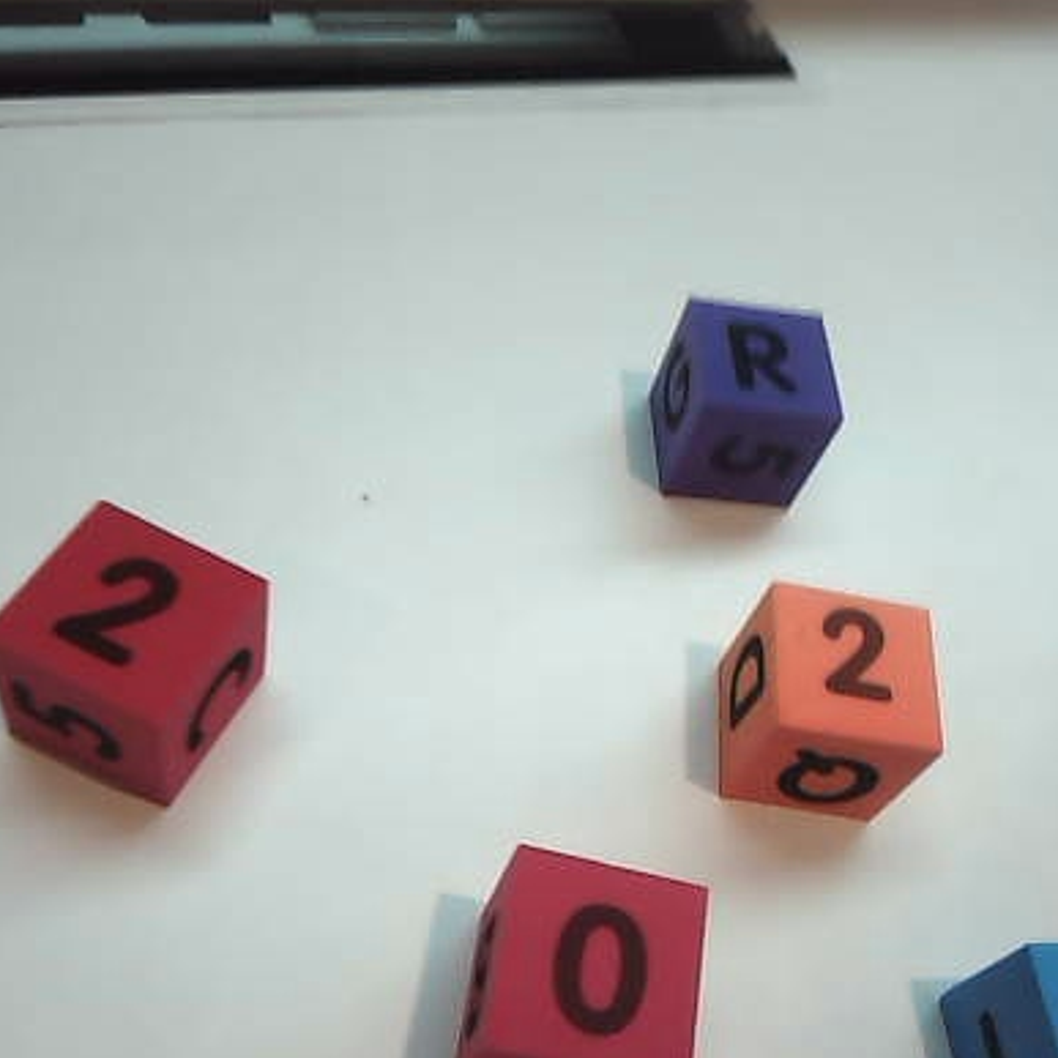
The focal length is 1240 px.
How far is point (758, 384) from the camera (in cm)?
41.7
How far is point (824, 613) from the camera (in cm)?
36.9
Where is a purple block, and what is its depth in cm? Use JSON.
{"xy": [744, 400], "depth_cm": 41.1}
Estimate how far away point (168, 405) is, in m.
0.417
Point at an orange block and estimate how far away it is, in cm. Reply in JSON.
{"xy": [829, 720], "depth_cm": 34.9}
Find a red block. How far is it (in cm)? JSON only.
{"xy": [127, 652], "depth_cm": 31.1}
